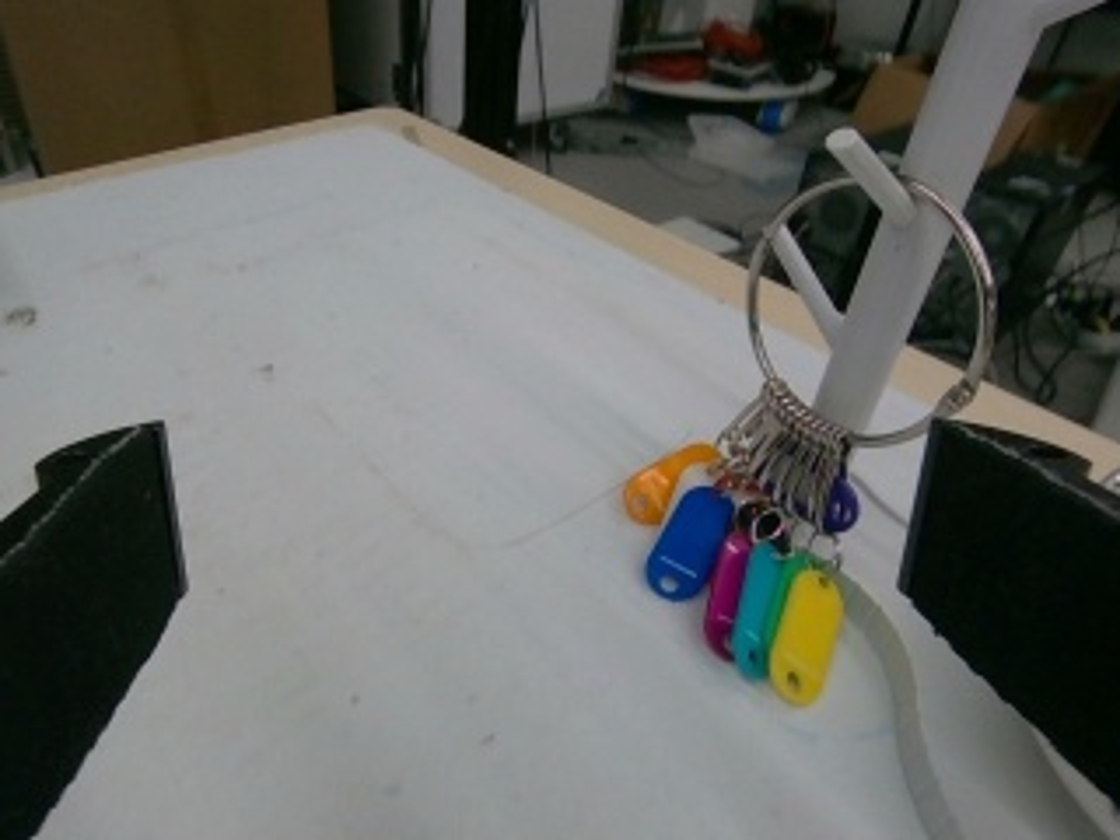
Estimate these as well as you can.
From where the picture was taken, the blue tag @ (691, 533) is about 28.1 centimetres away.
Physically, the blue tag @ (691, 533) is about 4.6 centimetres in length.
Width-wise, the blue tag @ (691, 533) comes in at 2.1 centimetres.
